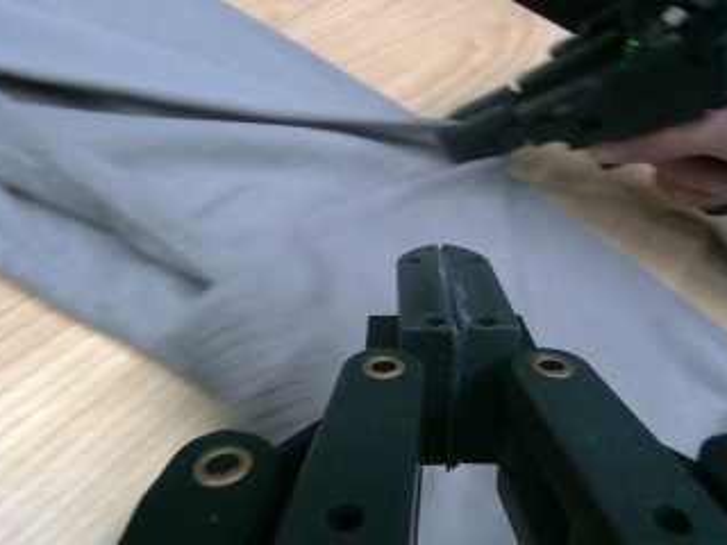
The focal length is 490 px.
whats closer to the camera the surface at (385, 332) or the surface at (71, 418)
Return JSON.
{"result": "surface at (385, 332)"}
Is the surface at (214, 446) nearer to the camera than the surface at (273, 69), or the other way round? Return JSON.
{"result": "surface at (214, 446)"}
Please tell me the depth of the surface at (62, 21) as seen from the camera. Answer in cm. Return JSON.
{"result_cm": 25.3}
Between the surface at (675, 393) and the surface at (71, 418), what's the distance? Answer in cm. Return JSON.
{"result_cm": 24.7}
